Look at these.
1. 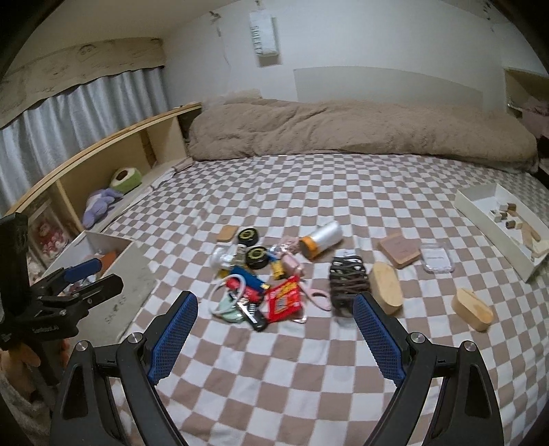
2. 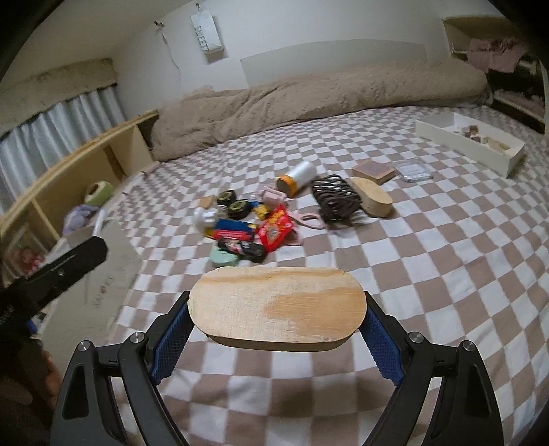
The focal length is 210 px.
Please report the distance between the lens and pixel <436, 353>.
About 5.7 centimetres.
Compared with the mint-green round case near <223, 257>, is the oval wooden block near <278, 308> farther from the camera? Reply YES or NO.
NO
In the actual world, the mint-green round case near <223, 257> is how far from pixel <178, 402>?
Straight line: 21.0 centimetres.
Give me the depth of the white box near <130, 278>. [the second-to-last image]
I'd estimate 32.7 centimetres.
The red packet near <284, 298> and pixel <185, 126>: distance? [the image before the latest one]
114.0 centimetres or so.
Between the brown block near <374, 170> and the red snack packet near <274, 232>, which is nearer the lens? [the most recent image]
I'd say the red snack packet.
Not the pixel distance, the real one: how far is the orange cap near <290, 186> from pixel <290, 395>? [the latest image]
About 32.4 centimetres.
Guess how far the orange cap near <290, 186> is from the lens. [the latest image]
Roughly 37.5 centimetres.
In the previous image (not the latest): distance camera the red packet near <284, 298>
The depth is 31.1 centimetres.
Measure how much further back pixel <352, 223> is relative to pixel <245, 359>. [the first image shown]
That's about 19.7 centimetres.
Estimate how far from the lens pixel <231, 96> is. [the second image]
Roughly 86.6 centimetres.
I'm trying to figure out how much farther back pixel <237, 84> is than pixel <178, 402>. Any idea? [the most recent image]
Looks like 82.6 centimetres.
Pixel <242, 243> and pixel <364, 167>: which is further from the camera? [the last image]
That would be pixel <364, 167>.
